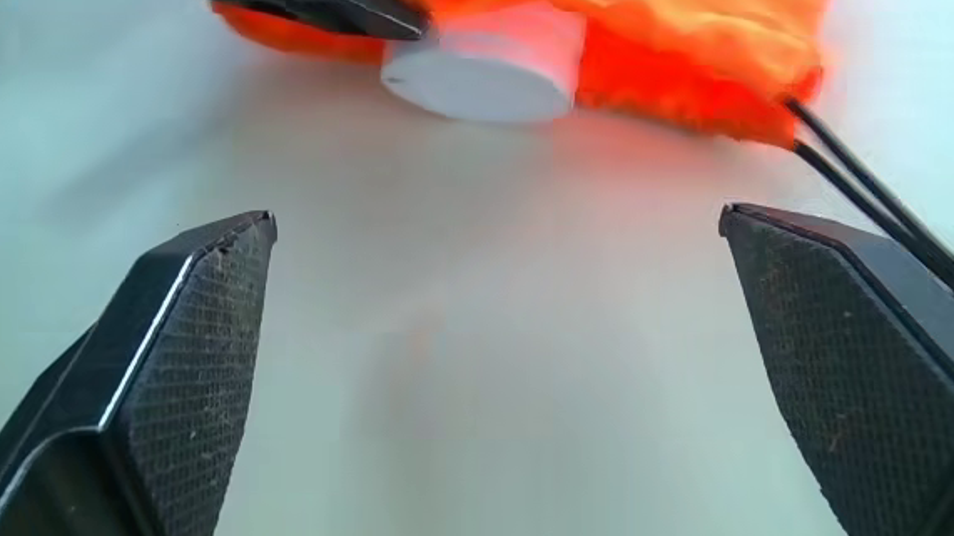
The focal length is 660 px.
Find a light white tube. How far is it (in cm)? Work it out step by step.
Pixel: (483, 62)
Endpoints: (383, 62), (578, 62)
Size in the image = 578 - 383 = 195 px
Physical size ≈ 4.2 cm
Depth = focal length · physical size / size in the image = 660 · 4.2 / 195 = 14.2 cm
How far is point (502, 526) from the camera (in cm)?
10.6
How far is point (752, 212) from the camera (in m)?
0.094
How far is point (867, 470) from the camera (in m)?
0.067
